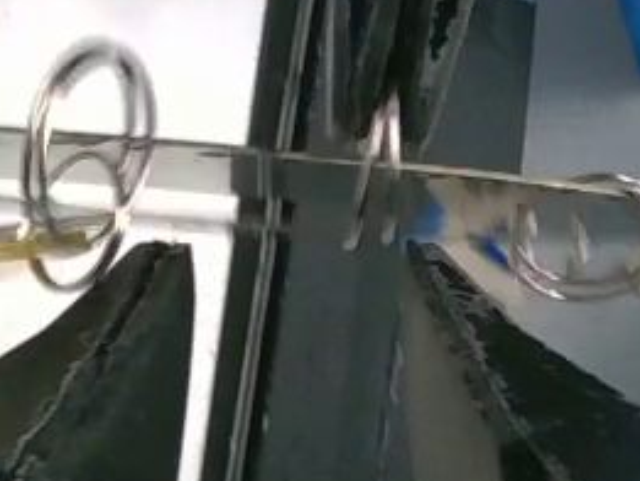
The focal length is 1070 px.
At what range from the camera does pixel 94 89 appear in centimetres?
39.9

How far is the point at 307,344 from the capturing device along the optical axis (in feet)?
1.489

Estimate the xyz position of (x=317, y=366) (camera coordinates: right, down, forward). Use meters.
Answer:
(-0.001, 0.052, 0.457)

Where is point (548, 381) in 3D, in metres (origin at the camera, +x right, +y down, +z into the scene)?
(0.020, 0.012, 0.095)

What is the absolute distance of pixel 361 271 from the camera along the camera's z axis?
0.472 m

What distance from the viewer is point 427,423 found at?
0.388ft

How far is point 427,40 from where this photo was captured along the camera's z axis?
11.4 centimetres

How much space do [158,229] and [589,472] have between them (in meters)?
0.351

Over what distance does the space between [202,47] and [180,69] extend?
1.4 cm

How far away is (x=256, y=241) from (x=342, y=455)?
99mm

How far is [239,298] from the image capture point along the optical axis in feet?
1.424

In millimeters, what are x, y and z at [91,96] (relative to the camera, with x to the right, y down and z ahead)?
(-87, -55, 399)

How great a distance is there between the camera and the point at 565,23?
55.9 cm

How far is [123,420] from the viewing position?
0.098m

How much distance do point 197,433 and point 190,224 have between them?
0.083 m

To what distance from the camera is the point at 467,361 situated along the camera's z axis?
0.099 meters
